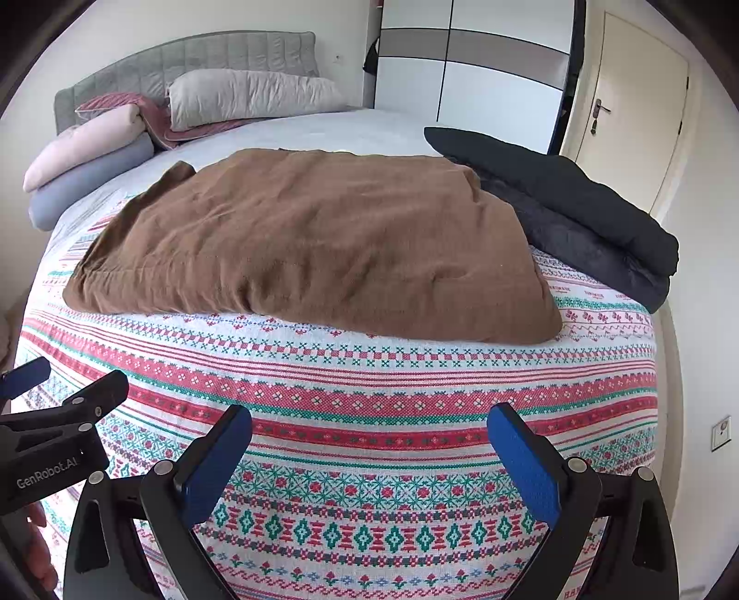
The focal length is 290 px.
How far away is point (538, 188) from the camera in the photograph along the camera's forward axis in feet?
1.33

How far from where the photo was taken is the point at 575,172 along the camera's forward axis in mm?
444

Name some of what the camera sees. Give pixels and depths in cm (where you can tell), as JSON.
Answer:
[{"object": "folded black jacket", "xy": [578, 208], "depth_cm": 35.5}, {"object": "wardrobe", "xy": [471, 69]}]

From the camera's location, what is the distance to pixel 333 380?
19.8 centimetres

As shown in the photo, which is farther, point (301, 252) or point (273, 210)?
point (273, 210)

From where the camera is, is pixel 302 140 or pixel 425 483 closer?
pixel 425 483

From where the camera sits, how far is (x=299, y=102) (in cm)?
105.1

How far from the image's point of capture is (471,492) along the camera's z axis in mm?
144

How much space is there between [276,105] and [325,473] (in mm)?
1466

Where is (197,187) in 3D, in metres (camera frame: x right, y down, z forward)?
(-0.251, -0.198, 0.323)

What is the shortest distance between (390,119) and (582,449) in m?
1.35

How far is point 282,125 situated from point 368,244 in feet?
3.51

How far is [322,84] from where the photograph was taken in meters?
1.06

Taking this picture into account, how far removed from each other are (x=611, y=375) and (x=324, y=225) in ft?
1.01

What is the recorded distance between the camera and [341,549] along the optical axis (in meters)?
0.12

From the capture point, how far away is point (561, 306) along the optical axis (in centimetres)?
26.5

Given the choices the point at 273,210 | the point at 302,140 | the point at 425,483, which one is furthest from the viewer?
the point at 302,140

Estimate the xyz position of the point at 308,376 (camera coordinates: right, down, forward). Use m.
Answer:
(-0.045, 0.038, 0.199)
